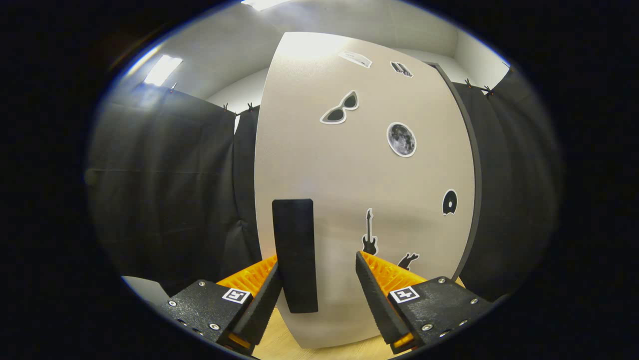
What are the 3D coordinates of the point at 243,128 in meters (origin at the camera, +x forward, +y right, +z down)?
(1.102, -0.628, -0.519)

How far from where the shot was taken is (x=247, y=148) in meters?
1.07

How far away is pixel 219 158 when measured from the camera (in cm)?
98.5

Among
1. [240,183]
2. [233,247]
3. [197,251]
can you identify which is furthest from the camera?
[240,183]

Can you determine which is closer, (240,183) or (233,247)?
(233,247)

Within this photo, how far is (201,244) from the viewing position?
28.82 inches

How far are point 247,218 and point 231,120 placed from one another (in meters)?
0.91

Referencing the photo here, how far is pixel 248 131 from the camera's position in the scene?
108.9 cm

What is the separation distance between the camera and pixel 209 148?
2.971 feet

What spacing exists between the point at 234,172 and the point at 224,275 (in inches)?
33.43

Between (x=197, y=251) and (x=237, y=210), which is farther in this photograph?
(x=237, y=210)

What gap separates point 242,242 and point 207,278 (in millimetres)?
410

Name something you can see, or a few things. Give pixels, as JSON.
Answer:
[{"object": "handle", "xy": [295, 255]}]

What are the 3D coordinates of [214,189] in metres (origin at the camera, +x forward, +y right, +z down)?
(0.915, -0.719, 0.024)

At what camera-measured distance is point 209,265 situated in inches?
28.75

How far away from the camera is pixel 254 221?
101.1cm

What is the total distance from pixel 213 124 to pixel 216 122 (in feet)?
0.12

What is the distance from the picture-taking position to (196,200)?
773 millimetres
